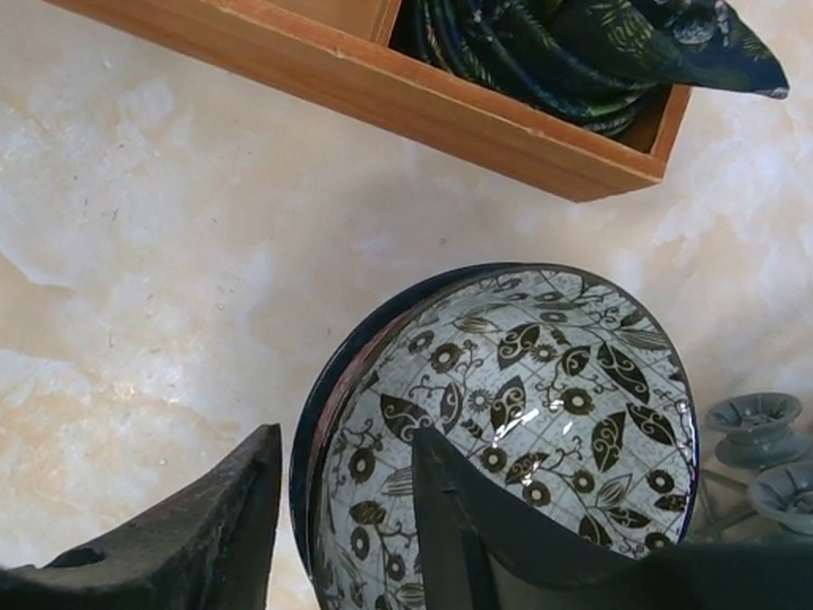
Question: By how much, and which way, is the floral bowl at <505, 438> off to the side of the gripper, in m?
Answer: Right by 0.048 m

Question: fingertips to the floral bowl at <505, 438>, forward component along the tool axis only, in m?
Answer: 0.022 m

